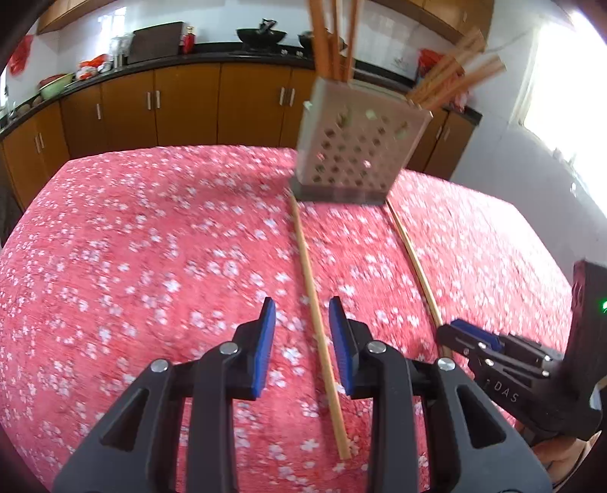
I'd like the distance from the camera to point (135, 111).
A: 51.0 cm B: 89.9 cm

B

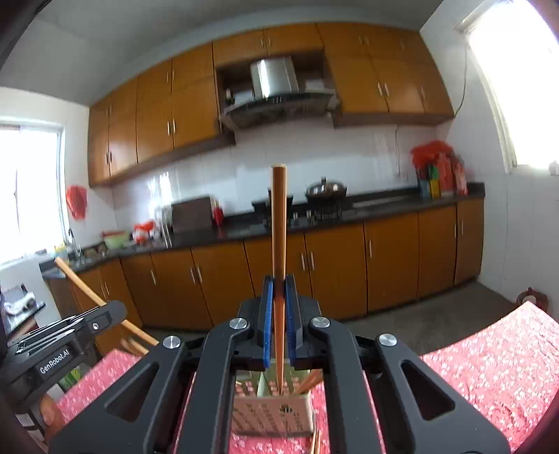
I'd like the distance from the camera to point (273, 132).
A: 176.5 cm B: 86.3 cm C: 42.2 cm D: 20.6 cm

A

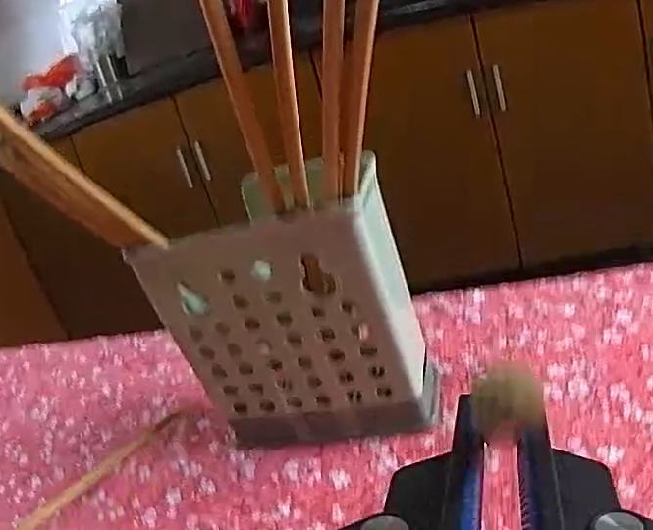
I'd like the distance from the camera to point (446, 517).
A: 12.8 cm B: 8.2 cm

B

